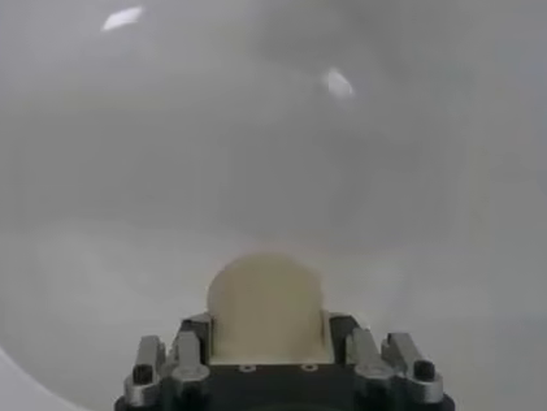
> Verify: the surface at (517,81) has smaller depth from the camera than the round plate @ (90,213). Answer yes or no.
No
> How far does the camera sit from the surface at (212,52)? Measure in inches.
Approx. 11.3 inches
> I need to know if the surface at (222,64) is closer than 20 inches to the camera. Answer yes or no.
Yes
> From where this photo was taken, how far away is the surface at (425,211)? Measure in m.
Approx. 0.340 metres
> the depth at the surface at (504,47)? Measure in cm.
Approx. 35.0 centimetres
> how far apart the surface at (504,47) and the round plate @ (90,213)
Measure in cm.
Approx. 33.6 centimetres
